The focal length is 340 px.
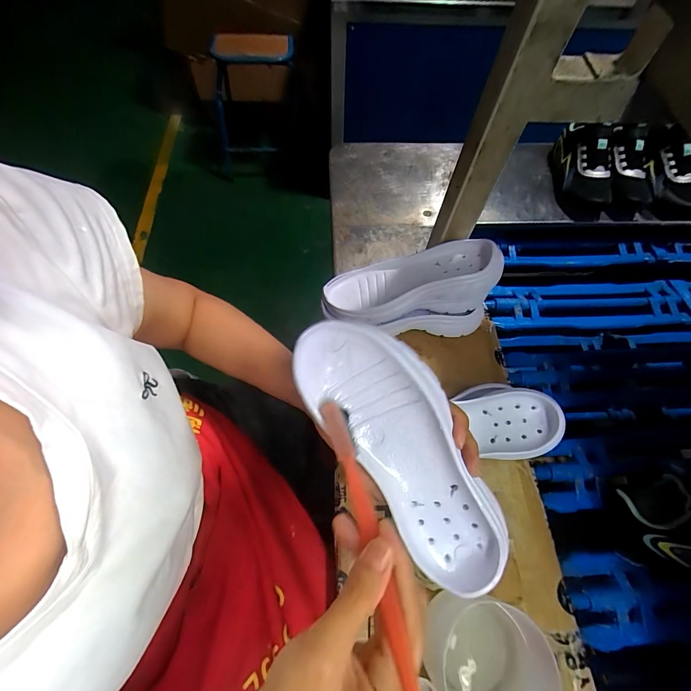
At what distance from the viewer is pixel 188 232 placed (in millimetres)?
1949

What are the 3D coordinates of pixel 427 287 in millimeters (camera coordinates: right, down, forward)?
(105, -74, 442)

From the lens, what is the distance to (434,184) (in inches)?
26.45

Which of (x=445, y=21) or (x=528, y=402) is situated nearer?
(x=528, y=402)

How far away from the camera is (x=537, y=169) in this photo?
698 millimetres

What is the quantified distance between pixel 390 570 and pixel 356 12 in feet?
5.428

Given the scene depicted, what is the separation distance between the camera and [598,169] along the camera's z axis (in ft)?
2.021

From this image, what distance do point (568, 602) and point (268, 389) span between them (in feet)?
1.317

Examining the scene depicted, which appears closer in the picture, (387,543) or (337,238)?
(387,543)

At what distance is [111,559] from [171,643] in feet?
0.609

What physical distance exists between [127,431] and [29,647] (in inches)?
4.33

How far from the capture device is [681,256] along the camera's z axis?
679mm

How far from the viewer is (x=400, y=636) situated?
0.571 feet

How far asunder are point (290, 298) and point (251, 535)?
1671 mm

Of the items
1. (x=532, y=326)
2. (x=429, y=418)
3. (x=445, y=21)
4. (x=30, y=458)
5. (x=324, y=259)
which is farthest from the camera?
(x=324, y=259)

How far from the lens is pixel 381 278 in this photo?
51.6 cm

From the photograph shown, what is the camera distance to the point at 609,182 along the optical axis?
2.018 ft

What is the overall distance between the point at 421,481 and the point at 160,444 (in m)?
0.192

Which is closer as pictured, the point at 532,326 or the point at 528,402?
the point at 528,402

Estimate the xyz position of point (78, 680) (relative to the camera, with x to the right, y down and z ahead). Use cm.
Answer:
(-14.5, 18.2, 18.7)

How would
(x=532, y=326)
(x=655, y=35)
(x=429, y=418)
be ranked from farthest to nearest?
(x=532, y=326) > (x=655, y=35) > (x=429, y=418)

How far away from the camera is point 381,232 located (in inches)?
24.29

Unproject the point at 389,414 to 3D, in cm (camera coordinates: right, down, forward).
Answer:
(3.3, 5.2, 26.0)
